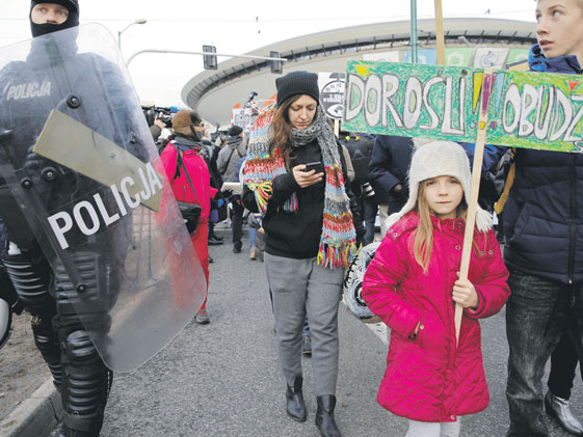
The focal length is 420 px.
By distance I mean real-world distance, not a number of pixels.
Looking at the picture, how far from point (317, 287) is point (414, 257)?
727mm

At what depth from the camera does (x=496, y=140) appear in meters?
1.76

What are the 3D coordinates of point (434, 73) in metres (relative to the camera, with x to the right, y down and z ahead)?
(0.58, -0.60, 1.75)

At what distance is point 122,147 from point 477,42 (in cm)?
5510

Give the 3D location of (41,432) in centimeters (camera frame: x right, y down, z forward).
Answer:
(-137, 117, 228)

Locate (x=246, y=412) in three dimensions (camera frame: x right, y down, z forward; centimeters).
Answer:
(-27, 115, 252)

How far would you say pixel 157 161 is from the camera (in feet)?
6.29

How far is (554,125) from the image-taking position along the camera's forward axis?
1.73m

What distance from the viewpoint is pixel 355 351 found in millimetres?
3346

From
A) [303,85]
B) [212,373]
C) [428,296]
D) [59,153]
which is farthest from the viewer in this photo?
[212,373]

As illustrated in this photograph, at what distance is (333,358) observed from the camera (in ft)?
7.76

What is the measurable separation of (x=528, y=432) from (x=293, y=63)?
2053 inches

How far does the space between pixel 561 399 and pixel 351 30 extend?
5063 cm

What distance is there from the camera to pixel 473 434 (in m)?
2.31

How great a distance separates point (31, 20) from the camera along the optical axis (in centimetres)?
189

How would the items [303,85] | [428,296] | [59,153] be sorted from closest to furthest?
[59,153]
[428,296]
[303,85]

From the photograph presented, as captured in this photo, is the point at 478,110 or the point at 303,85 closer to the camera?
the point at 478,110

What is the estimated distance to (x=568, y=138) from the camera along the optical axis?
1.71 metres

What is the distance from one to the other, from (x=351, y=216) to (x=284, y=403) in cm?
122

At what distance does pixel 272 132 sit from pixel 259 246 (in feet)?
10.6

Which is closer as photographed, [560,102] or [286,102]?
[560,102]

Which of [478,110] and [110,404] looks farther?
[110,404]

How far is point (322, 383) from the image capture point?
2.34m
